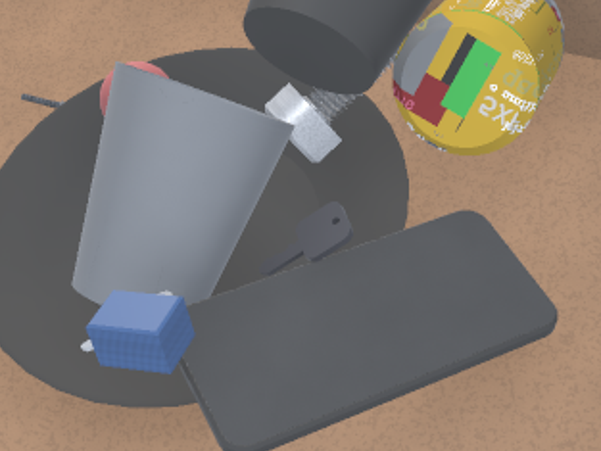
* **the jar seen at [479, 64] distance from viewpoint:** 0.491 m
* **measured depth of the phone seen at [358, 331]:** 0.476 m
* **farther of the spot at [425, 212] and the spot at [137, 118]:** The spot at [425, 212]
* **farther from lens, the spot at [317, 327] or the spot at [383, 93]:** The spot at [383, 93]
* **distance camera to the spot at [457, 392]:** 0.497 m
